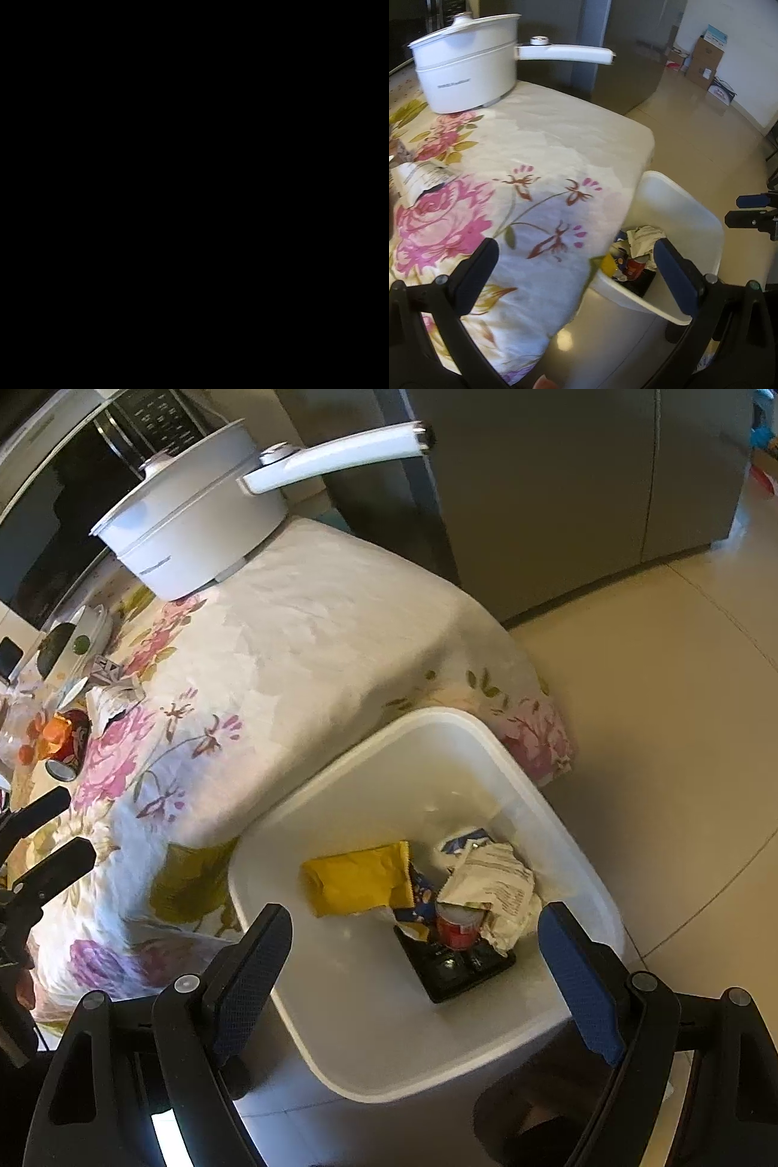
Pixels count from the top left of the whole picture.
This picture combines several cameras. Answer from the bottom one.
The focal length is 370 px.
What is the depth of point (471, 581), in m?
0.42
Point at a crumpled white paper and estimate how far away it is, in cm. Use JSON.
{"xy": [495, 877], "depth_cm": 34.2}
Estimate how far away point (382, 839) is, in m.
0.37
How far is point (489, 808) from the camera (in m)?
0.34
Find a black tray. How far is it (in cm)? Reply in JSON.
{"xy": [462, 967], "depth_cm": 41.1}
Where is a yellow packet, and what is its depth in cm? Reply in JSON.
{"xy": [357, 880], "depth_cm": 35.6}
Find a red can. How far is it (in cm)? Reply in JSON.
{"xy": [456, 925], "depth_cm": 36.0}
